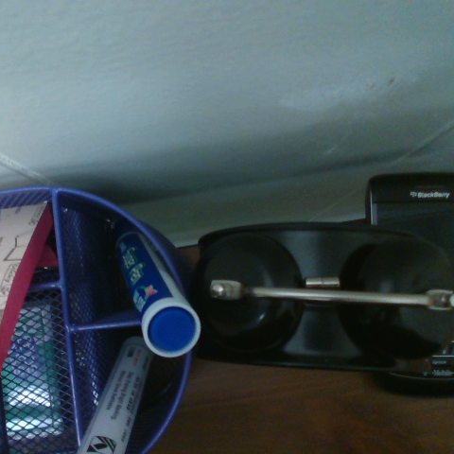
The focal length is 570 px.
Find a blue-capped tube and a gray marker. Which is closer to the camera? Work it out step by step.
Blue-capped tube: at (151, 294), depth ≈ 17.2 cm
Gray marker: at (118, 408), depth ≈ 20.2 cm
Comparison: 17.2 < 20.2
Closer to the camera: blue-capped tube
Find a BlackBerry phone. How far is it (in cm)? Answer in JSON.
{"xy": [416, 202], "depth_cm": 26.6}
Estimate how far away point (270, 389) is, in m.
0.287
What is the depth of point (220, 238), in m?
0.202
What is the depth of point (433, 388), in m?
0.268
